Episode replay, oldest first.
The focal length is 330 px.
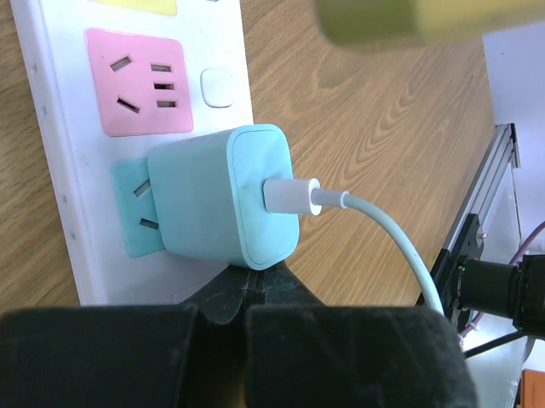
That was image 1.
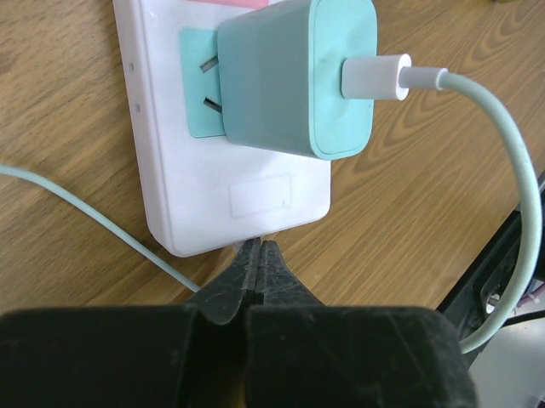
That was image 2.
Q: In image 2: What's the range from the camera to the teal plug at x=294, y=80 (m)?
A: 0.084 meters
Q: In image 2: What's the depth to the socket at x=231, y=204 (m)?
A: 0.125 meters
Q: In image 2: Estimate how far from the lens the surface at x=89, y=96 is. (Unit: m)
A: 0.118 meters
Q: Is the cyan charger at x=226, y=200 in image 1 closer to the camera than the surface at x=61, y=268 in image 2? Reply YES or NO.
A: YES
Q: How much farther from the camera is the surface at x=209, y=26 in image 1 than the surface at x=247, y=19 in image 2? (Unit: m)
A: 0.036 meters
